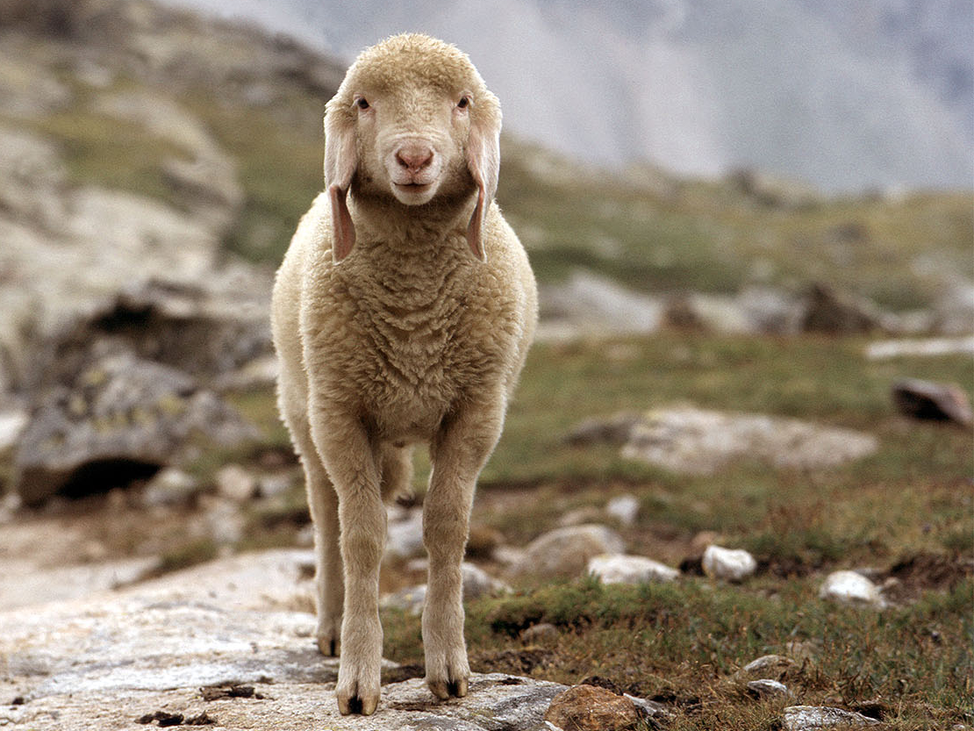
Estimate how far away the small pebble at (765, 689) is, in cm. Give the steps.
Opposite edges: (746, 687), (787, 688)
Physical size ≈ 22.4 cm
Apparent size = √((787 − 746)² + (688 − 687)²) = 41 px
Focal length ≈ 1100 px
Distance from the camera = focal length × physical size / apparent size = 1100 × 22.4 / 41 = 601.0 cm
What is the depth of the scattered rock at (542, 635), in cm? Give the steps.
Opposite edges: (520, 639), (558, 630)
Physical size ≈ 26.3 cm
Apparent size = √((558 − 520)² + (639 − 630)²) = 39 px
Distance from the camera = focal length × physical size / apparent size = 1100 × 26.3 / 39 = 741.8 cm
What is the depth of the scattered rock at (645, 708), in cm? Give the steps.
Opposite edges: (624, 692), (666, 725)
Physical size ≈ 28.0 cm
Apparent size = √((666 − 624)² + (725 − 692)²) = 53 px
Distance from the camera = focal length × physical size / apparent size = 1100 × 28.0 / 53 = 581.1 cm
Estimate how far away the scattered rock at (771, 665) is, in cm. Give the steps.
Opposite edges: (743, 666), (791, 666)
Physical size ≈ 27.8 cm
Apparent size = 791 − 743 = 48 px
Distance from the camera = focal length × physical size / apparent size = 1100 × 27.8 / 48 = 637.1 cm
